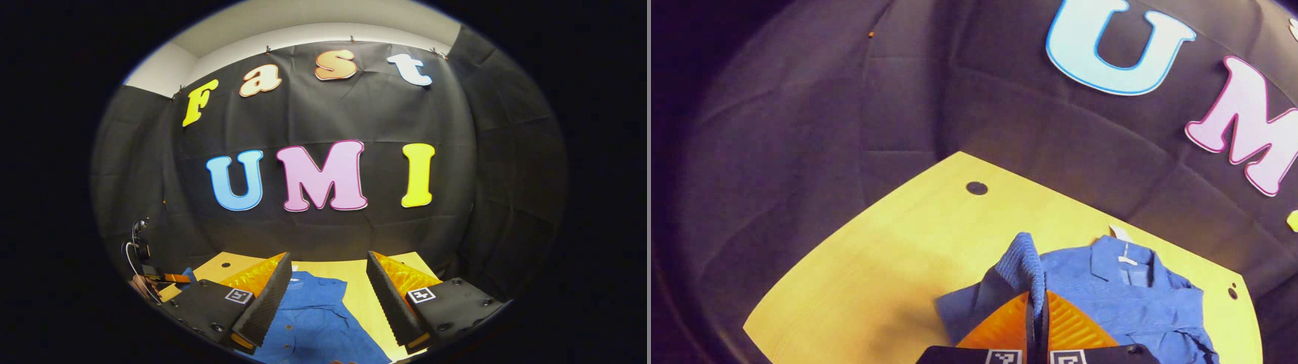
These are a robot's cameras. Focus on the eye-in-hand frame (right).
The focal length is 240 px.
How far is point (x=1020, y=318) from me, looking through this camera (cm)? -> 9.4 centimeters
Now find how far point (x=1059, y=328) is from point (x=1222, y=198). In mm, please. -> 642 millimeters
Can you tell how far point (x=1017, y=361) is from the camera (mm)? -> 58 millimeters
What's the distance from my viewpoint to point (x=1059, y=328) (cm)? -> 8.1 centimeters
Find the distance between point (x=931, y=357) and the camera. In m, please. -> 0.063 meters
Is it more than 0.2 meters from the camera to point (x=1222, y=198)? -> yes
